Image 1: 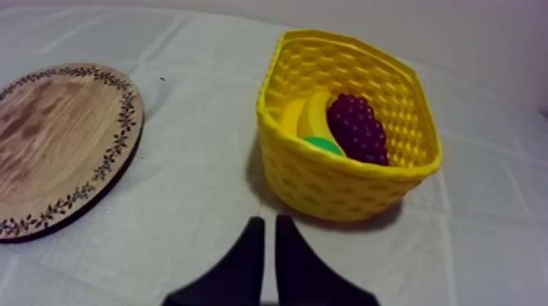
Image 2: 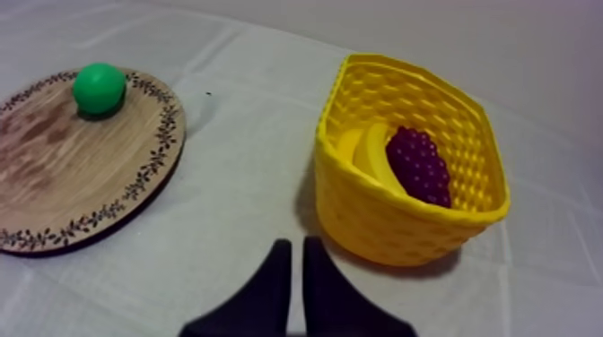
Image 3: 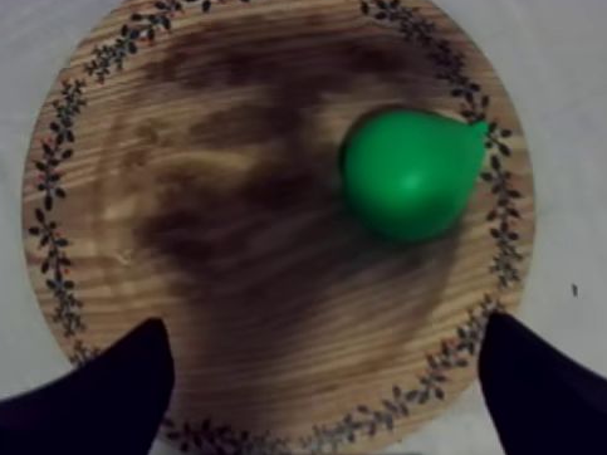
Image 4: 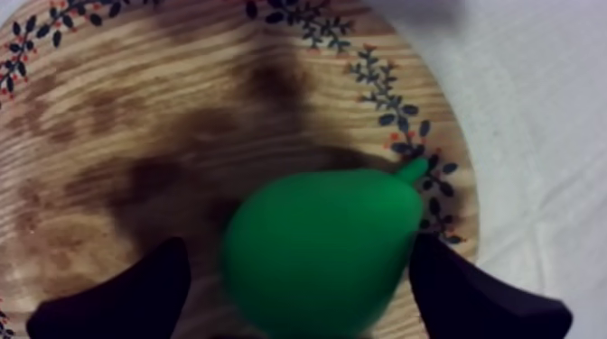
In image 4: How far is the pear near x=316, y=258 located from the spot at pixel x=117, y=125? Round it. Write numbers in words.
ten centimetres
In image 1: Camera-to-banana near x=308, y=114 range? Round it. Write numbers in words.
thirty-eight centimetres
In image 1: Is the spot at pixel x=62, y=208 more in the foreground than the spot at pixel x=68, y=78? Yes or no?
yes
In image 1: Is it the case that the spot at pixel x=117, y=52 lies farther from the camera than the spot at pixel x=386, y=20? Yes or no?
no
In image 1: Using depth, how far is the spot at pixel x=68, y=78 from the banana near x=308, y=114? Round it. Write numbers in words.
thirty-six centimetres
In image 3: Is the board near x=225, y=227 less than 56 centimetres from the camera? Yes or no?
yes
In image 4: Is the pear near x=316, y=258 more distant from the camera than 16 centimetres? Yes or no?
no
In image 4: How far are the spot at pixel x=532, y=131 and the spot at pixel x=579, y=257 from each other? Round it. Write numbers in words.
eleven centimetres
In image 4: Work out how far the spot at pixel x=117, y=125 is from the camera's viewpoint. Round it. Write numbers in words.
fourteen centimetres
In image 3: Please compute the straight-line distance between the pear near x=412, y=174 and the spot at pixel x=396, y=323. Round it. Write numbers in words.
ten centimetres
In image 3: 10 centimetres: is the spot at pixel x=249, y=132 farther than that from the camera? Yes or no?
yes
